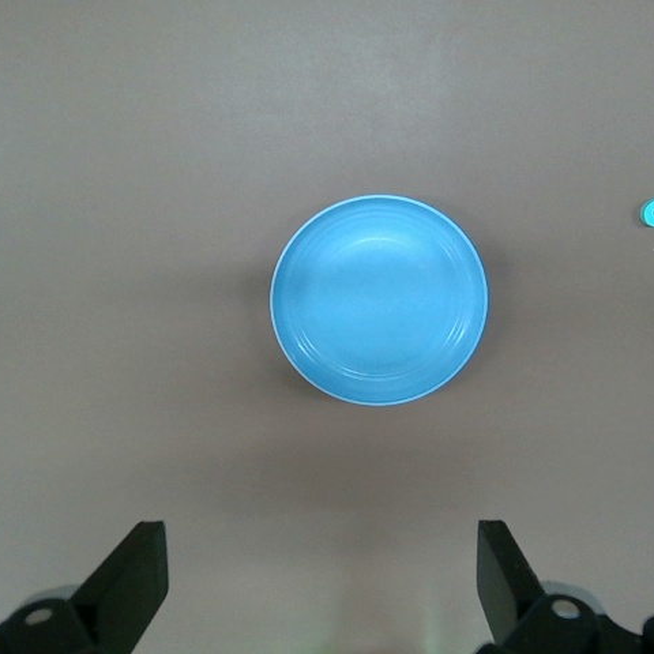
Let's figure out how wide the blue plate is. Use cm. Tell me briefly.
roughly 20 centimetres

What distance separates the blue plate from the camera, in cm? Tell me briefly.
Roughly 50 centimetres from the viewpoint.

